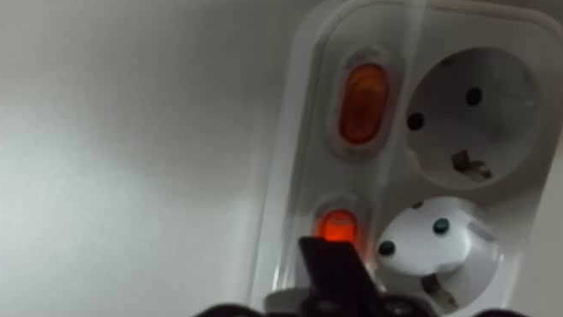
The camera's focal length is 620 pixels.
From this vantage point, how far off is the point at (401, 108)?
Estimated at 17.3 centimeters.
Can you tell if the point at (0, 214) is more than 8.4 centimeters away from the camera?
Yes.
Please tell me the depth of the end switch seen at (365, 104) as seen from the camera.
17.2 centimeters or so.
